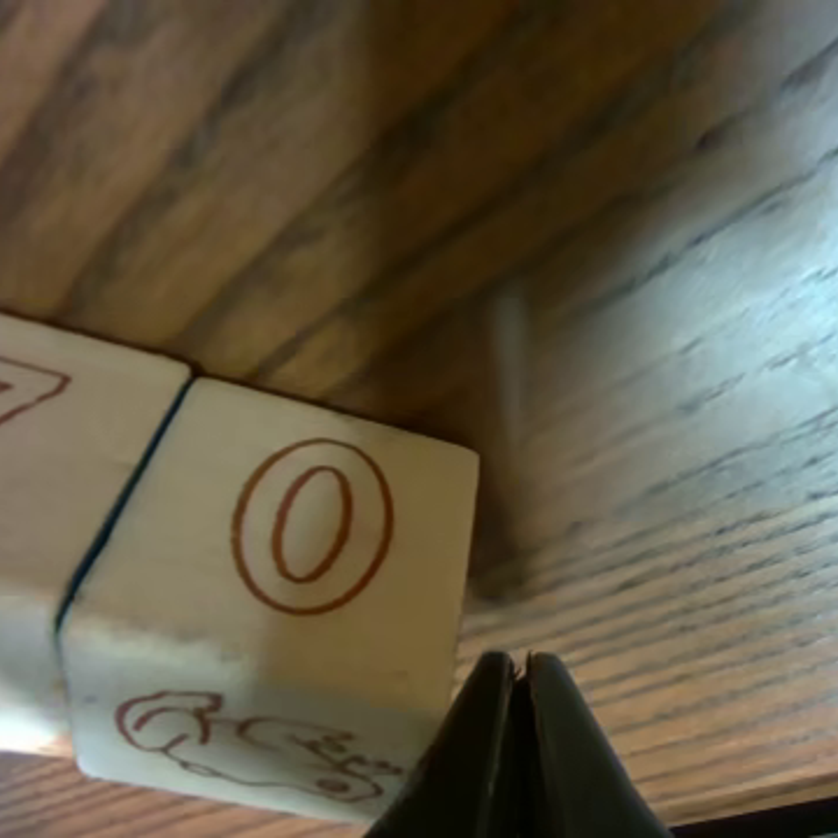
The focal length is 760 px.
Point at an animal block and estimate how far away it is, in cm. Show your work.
Position in the image: (257, 636)
Edge pixels: (93, 567), (454, 635)
Apparent size = √((454 - 93)² + (635 - 567)²) = 367 px
True size ≈ 3.2 cm
Depth = focal length · true size / apparent size = 760 · 3.2 / 367 = 6.6 cm
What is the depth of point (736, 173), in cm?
6.1
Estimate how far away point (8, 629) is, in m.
0.063
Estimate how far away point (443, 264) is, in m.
0.068
